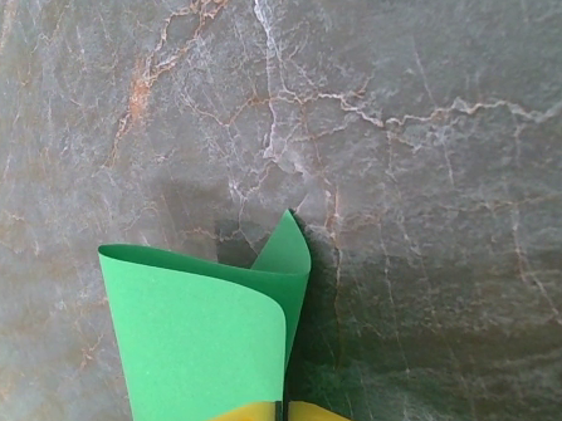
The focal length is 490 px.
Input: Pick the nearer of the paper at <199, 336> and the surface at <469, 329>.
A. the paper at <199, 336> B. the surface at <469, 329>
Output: B. the surface at <469, 329>
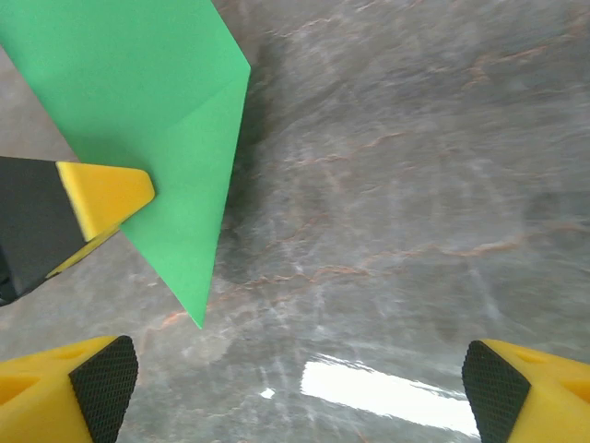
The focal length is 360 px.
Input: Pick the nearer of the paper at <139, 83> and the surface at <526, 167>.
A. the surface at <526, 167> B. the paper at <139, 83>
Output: A. the surface at <526, 167>
